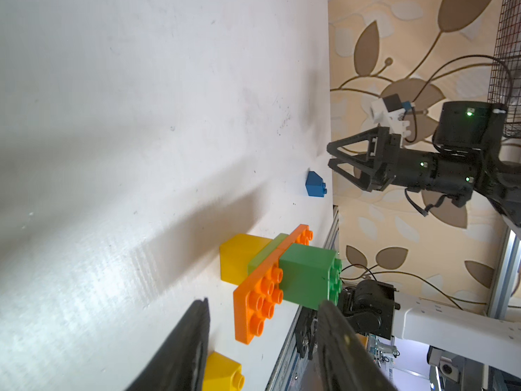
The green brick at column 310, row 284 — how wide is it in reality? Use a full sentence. The green brick at column 310, row 284 has a width of 1.6 inches.
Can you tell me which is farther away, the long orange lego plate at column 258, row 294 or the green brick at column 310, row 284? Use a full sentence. Between the long orange lego plate at column 258, row 294 and the green brick at column 310, row 284, the greater distance from the camera belongs to the green brick.
